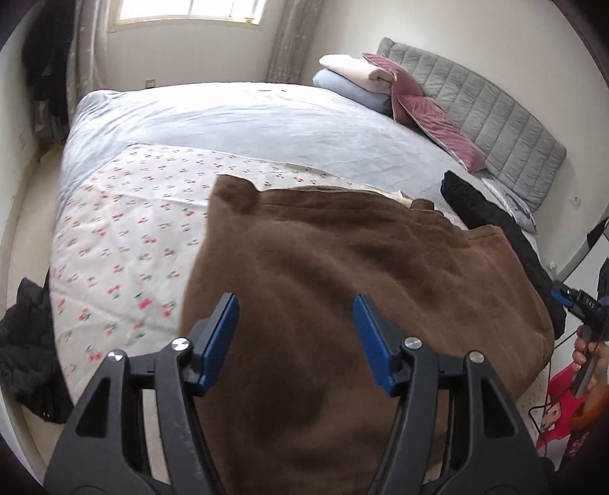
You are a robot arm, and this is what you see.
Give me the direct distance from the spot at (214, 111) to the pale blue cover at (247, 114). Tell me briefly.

About 10 centimeters, straight-line.

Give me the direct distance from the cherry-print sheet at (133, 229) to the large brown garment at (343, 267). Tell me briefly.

About 24 centimeters, straight-line.

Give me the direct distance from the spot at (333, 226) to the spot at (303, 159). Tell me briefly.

About 27 centimeters, straight-line.

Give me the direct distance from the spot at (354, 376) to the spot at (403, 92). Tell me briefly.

About 153 centimeters, straight-line.

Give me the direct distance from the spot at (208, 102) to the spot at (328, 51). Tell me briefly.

About 170 centimeters, straight-line.

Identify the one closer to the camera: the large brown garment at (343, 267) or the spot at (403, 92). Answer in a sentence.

The large brown garment at (343, 267) is in front.

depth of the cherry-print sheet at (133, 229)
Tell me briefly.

Roughly 23 centimeters from the viewpoint.

